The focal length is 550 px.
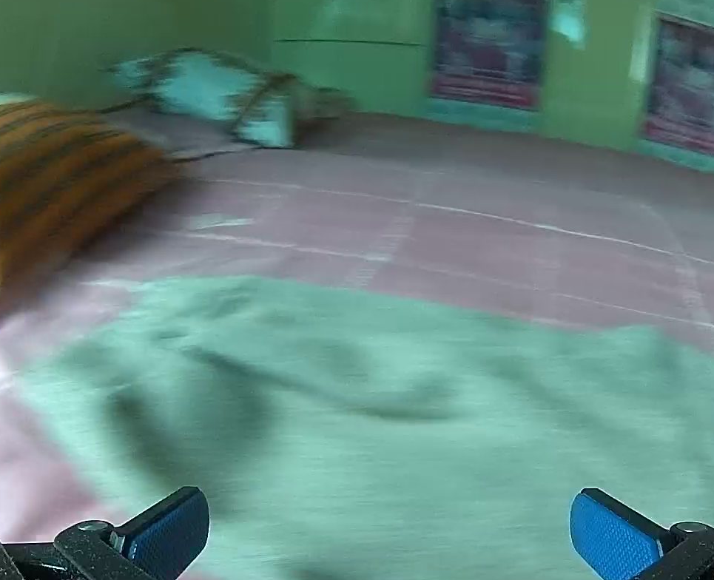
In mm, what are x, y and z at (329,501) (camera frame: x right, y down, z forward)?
(-13, 93, 232)

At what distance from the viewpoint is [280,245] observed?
54.7 centimetres

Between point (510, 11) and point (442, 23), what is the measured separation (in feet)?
0.80

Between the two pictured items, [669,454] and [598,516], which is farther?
[669,454]

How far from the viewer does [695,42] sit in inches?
61.66

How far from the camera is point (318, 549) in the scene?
0.678 feet

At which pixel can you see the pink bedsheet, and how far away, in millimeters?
[540, 226], 617 millimeters

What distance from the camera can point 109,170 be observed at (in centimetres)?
55.4

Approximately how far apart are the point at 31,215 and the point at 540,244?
50.1cm

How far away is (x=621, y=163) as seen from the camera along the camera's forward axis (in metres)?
1.06

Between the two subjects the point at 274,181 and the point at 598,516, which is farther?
the point at 274,181

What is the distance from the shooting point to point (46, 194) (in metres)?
0.46

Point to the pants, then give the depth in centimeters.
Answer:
(429, 433), 27.6 centimeters

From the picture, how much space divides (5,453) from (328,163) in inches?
25.63

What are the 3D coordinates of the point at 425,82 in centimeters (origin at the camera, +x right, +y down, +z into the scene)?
(23.4, -75.4, 190.5)

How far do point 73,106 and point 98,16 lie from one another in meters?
0.22

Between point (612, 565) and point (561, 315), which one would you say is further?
point (561, 315)

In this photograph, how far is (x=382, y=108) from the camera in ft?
6.50

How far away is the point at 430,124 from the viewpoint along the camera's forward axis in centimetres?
129.4
